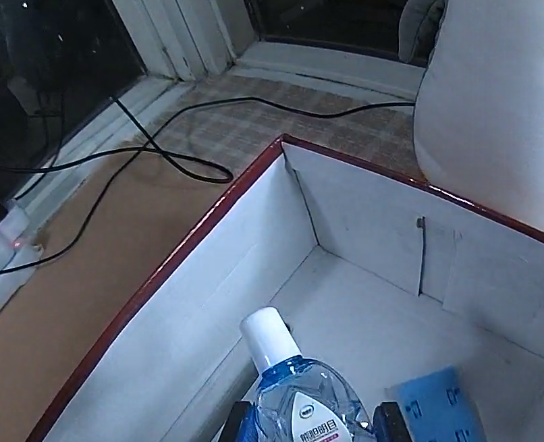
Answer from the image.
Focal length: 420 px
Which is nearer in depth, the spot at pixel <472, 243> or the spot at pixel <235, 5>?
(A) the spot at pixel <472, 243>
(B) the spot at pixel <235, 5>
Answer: A
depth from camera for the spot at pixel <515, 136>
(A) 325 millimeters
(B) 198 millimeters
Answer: B
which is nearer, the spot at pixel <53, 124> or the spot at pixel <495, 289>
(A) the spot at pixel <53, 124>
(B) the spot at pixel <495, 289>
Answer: B
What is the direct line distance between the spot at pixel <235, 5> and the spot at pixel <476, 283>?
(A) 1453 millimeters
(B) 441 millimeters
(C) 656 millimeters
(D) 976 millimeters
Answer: B
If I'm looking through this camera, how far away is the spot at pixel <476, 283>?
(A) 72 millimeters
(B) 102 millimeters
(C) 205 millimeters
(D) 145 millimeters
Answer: C
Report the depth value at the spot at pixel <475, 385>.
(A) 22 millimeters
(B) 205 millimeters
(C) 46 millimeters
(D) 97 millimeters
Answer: B
